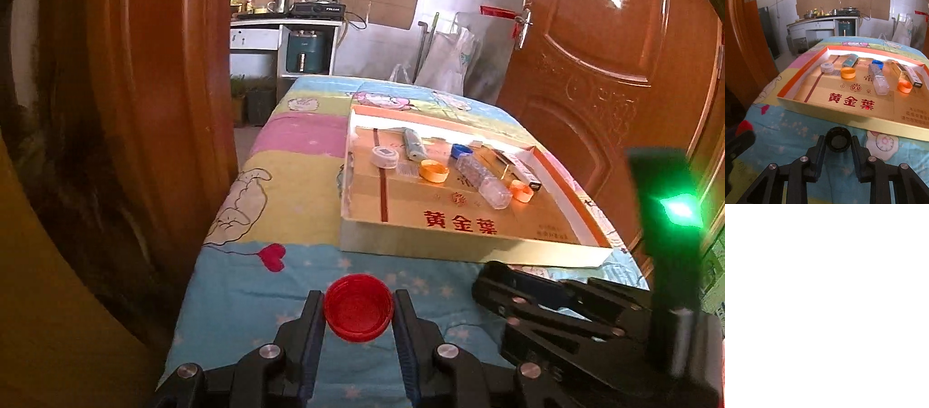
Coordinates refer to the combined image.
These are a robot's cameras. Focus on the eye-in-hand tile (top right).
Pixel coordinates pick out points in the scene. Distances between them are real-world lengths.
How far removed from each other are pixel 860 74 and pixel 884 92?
0.072 meters

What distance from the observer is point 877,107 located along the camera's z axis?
154mm

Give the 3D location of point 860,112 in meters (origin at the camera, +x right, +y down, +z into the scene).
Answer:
(0.050, 0.015, 0.154)

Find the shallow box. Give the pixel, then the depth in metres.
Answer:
(876, 125), 0.118 metres

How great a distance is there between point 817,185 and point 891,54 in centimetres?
32.5

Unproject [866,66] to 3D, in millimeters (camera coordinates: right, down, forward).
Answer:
(94, -89, 240)

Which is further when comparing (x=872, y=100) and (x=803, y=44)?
(x=803, y=44)

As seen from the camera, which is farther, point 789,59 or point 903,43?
point 789,59

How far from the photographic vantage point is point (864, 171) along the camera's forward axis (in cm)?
6.3

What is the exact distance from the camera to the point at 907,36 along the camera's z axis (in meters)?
0.814

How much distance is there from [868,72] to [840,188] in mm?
213

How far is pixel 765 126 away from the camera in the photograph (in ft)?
0.537

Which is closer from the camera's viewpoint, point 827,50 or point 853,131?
point 853,131

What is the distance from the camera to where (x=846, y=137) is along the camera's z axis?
118mm

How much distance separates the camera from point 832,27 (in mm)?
1342

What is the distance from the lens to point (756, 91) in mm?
229

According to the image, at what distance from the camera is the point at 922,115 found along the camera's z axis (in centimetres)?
12.8
